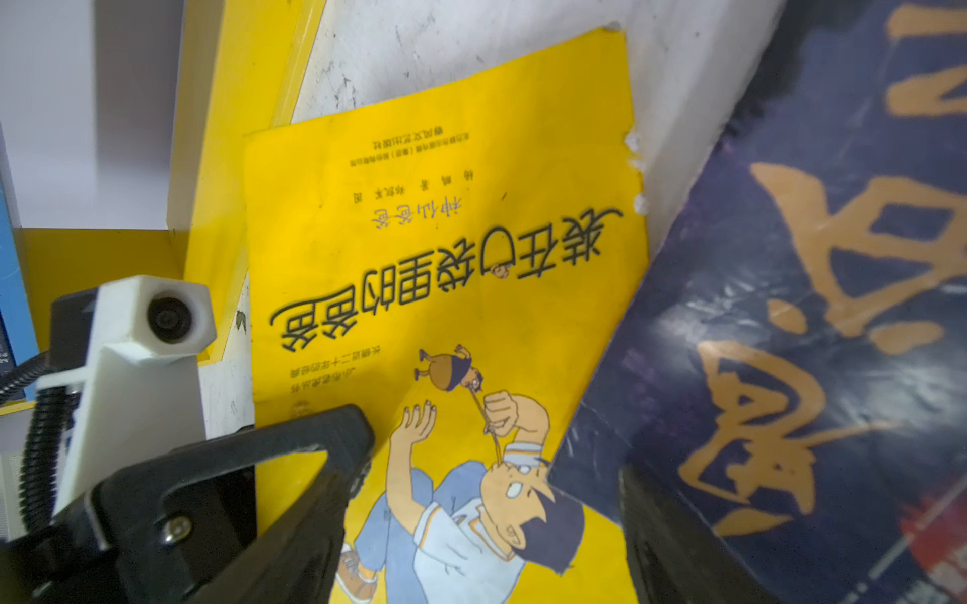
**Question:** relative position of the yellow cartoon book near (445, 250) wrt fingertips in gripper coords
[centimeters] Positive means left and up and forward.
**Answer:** (1.0, 4.8, 4.8)

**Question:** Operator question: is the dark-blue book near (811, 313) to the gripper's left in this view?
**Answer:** no

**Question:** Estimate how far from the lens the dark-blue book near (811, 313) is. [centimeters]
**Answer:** 6.9

